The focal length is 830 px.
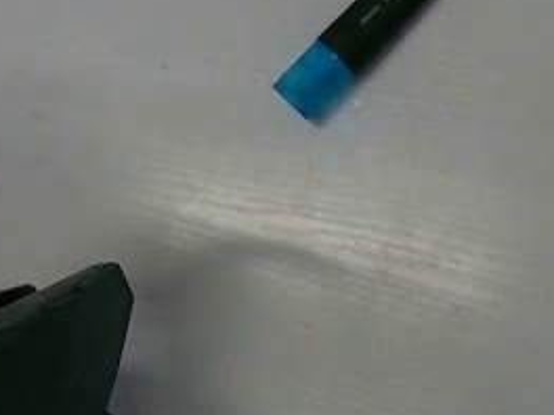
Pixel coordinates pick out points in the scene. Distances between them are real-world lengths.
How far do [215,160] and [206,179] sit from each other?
0.41 inches

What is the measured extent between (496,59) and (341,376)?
0.163 metres

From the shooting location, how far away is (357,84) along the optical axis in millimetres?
398

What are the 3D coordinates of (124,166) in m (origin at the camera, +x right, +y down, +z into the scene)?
(-0.077, -0.021, 0.438)

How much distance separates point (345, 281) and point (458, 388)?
7.1cm

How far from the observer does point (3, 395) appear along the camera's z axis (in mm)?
110

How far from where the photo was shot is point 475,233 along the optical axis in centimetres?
36.5

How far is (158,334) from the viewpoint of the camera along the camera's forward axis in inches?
16.33

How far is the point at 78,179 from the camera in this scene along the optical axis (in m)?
0.447

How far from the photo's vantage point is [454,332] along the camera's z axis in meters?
0.361

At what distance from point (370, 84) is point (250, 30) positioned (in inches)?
2.84

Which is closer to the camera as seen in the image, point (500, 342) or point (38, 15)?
point (500, 342)

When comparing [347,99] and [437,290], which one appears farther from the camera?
[347,99]

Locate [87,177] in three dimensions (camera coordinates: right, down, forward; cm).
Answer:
(-9.7, -1.6, 44.5)

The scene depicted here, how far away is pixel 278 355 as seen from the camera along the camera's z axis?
390 millimetres

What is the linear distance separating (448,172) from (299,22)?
0.364 feet

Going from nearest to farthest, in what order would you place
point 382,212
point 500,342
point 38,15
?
point 500,342 → point 382,212 → point 38,15

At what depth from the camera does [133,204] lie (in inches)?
17.02

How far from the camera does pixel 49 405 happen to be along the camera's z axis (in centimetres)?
12.3

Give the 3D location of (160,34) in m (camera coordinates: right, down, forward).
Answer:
(-0.060, -0.091, 0.444)

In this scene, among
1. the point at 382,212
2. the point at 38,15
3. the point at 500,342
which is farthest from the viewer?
the point at 38,15

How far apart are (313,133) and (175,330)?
0.117 m

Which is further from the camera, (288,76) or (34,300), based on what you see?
(288,76)
